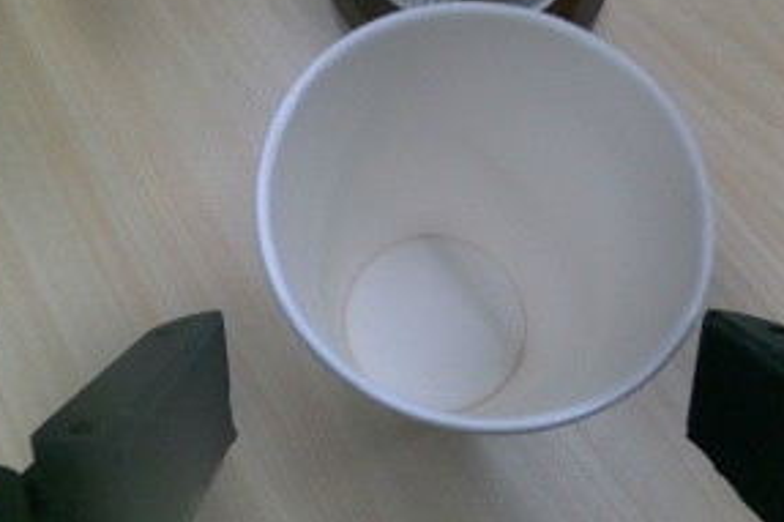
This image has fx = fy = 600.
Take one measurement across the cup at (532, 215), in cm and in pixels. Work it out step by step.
Physical size ≈ 7.7 cm
Edge pixels: (258, 215), (711, 215)
Size in pixels = 711 − 258 = 453 px
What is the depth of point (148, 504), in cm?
6.9
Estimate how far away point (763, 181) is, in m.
0.209
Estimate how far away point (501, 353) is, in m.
0.185
